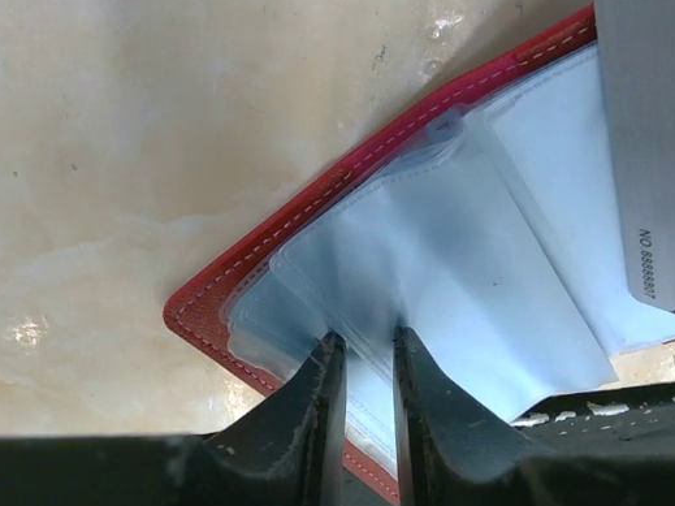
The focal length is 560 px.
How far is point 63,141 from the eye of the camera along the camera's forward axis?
0.380 ft

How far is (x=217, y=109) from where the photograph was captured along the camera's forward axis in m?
0.117

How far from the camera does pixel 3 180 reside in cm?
11.8

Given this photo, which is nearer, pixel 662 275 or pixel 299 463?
pixel 299 463

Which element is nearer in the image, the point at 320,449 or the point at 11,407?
the point at 320,449

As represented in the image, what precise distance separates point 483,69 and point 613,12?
2.8cm

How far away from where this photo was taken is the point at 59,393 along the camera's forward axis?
0.149 meters

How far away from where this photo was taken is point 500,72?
12.0 centimetres

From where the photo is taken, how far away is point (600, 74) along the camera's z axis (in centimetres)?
11.1

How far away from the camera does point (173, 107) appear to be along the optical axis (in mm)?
116

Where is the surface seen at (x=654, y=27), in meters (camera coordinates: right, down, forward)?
(0.057, -0.040, 0.097)

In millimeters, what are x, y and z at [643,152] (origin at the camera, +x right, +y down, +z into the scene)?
(64, -21, 114)

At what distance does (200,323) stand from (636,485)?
0.403 ft

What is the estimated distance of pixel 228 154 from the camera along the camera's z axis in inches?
4.83

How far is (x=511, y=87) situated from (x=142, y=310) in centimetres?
10.0

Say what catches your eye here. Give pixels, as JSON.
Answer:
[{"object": "clear pocket", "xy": [458, 279]}]

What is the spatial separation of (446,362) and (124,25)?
0.359 feet

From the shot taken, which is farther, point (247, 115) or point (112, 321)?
point (112, 321)
